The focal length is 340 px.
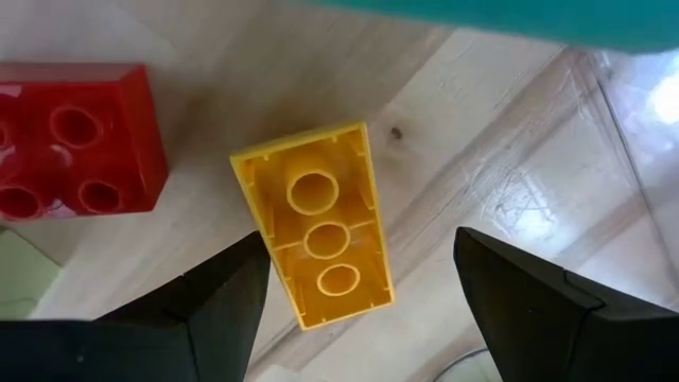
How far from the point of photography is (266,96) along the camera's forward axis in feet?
0.302

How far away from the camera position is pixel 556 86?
109mm

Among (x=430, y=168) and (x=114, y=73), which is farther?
(x=430, y=168)

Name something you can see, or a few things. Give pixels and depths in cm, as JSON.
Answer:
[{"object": "yellow brick", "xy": [316, 243], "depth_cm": 9.6}]

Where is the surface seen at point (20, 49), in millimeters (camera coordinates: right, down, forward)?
(-70, -31, 76)

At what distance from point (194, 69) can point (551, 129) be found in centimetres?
11.3

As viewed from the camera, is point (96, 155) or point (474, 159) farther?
point (474, 159)

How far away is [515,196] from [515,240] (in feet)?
0.075

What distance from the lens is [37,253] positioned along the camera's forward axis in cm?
10.0

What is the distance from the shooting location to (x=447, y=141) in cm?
11.1

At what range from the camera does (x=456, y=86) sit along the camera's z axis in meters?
0.102

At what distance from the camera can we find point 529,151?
0.393 feet

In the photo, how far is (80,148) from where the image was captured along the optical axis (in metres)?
0.072

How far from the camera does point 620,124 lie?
0.399ft

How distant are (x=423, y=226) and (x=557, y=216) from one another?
0.059m

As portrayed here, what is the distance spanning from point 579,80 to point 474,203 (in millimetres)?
51

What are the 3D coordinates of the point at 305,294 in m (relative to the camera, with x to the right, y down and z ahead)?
(-0.010, 0.032, 0.107)

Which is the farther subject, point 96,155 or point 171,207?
point 171,207
